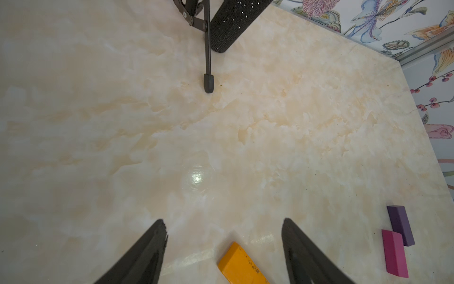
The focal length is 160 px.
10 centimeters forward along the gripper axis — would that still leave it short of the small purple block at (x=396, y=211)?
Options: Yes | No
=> Yes
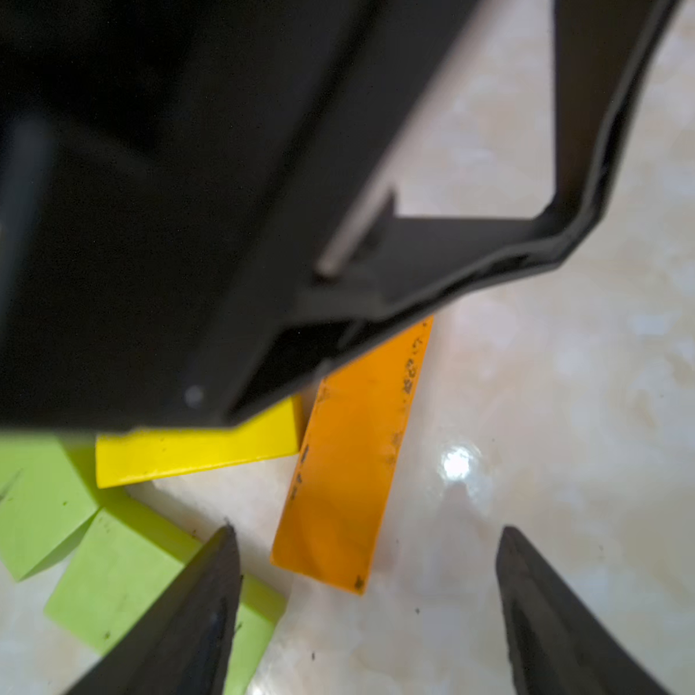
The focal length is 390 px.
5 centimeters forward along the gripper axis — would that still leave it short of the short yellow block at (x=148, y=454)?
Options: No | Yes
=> No
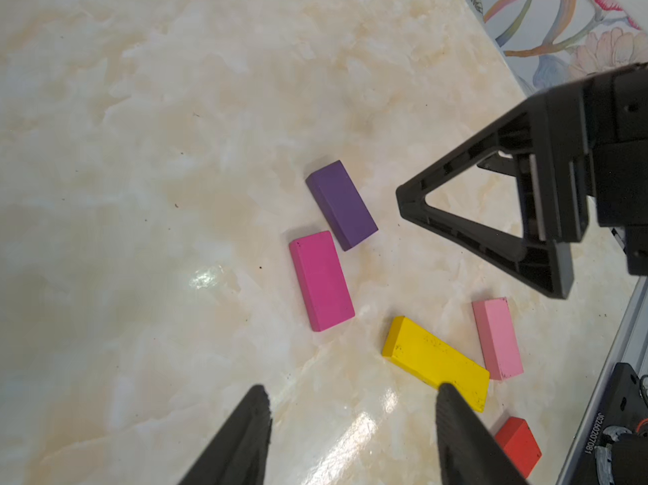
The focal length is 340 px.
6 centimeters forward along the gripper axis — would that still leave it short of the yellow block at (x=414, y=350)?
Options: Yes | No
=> Yes
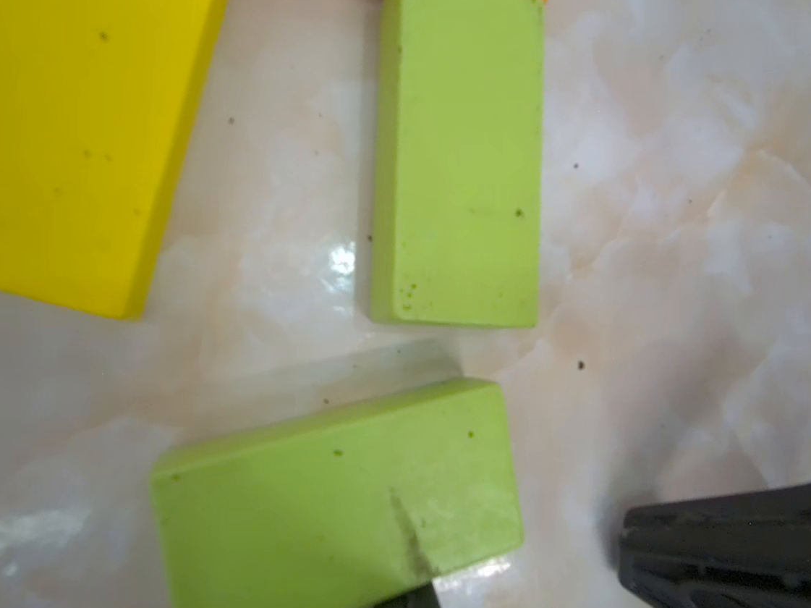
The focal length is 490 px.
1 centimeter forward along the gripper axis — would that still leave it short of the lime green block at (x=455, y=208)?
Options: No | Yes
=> Yes
